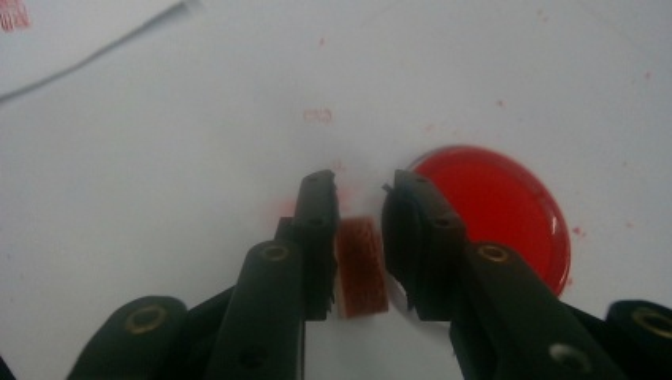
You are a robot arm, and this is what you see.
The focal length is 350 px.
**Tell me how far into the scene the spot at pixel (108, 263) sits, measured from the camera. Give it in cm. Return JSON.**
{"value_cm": 13.1}

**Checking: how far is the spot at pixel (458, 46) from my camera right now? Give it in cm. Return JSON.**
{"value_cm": 19.6}

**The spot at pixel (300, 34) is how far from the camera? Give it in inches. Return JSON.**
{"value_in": 7.2}

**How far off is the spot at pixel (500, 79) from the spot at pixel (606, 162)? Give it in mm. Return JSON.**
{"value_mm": 71}

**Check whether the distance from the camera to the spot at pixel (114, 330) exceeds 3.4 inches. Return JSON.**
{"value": false}

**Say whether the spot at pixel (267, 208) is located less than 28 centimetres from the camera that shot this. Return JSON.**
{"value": true}

